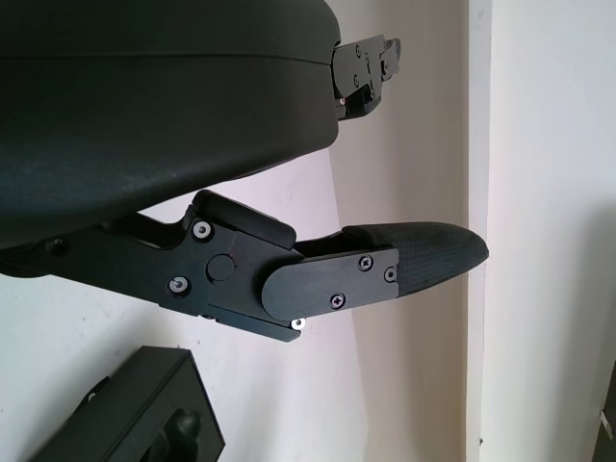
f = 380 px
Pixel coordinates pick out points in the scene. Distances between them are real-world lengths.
The distance of the spot at pixel (537, 394) from the spot at pixel (333, 172) is about 38 centimetres.
As the crow flies, the spot at pixel (573, 187) to the spot at pixel (301, 208) is 26 centimetres.
The depth of the spot at pixel (573, 187) is 36 centimetres.
